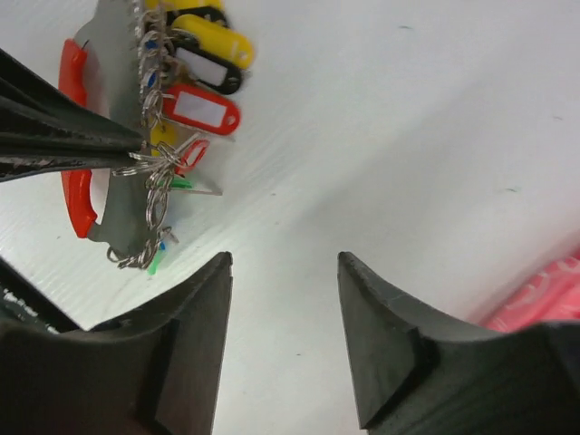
(1) What's the range from the camera to the thin red key tag seen at (192, 106)?
A. 8 in B. 14 in C. 23 in
Solution: A.
(2) The thin red key tag seen at (192, 106), relative to the gripper: left side or right side?
A. left B. right
Solution: A.
(3) Which direction and how far sideways to align the fingertips with the red curved handle seen at (75, 180)?
A. 5 in left B. 5 in right
Solution: A.
(4) Does the yellow tag seen at (224, 43) lie left or right of the jaws?
A. left B. right
Solution: A.
(5) Give me the depth of the red curved handle seen at (75, 180).
A. 4 in B. 8 in
Solution: B.
(6) how far forward along the approach axis is the yellow tag seen at (224, 43) relative to the finger tips
A. 39 in B. 20 in C. 5 in D. 10 in
Solution: C.
